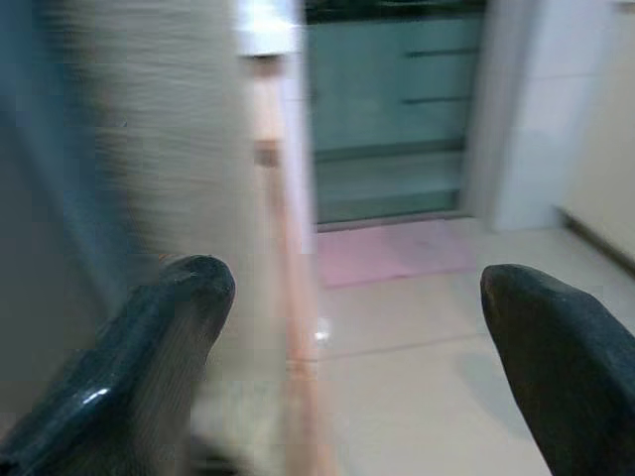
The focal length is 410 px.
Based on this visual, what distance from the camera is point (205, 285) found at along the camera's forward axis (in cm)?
8.6

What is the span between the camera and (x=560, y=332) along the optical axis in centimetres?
7.0

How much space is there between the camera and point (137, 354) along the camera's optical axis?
62 mm

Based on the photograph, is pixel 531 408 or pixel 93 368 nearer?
pixel 93 368

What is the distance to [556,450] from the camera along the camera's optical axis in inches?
2.85

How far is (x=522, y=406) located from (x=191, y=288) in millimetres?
74

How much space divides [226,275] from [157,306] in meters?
0.030

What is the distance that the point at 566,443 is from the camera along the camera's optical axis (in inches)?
2.73

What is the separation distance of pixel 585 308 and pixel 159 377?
7.4cm

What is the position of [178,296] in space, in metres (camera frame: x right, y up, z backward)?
(-0.026, -0.010, -0.075)

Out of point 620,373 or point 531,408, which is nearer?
point 620,373

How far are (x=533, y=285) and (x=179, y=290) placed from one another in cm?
7.1

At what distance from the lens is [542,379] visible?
7.6 cm

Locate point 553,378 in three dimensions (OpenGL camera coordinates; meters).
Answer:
(0.043, -0.024, -0.072)

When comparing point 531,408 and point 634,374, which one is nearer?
point 634,374

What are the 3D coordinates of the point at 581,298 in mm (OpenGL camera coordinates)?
(49, -10, -74)

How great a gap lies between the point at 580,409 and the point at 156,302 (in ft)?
0.242

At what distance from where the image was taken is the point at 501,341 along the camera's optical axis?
0.093m

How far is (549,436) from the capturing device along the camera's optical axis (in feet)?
0.245

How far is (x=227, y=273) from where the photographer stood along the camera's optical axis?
0.101 m

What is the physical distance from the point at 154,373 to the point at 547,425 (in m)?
0.072
